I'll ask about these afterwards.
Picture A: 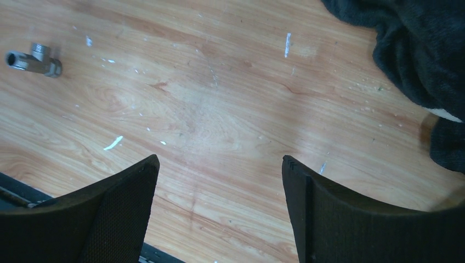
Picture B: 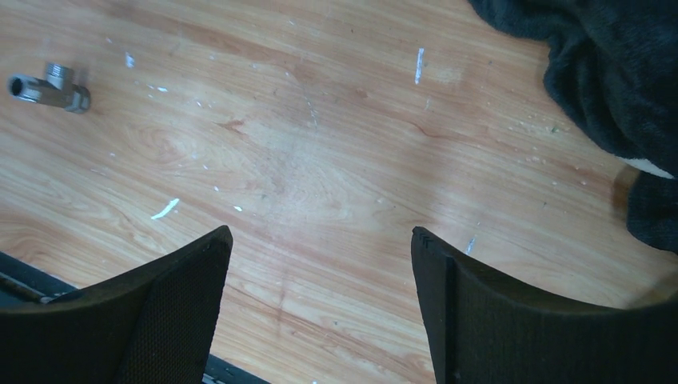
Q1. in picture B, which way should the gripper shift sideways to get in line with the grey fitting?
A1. left

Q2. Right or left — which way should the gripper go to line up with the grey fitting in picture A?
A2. left

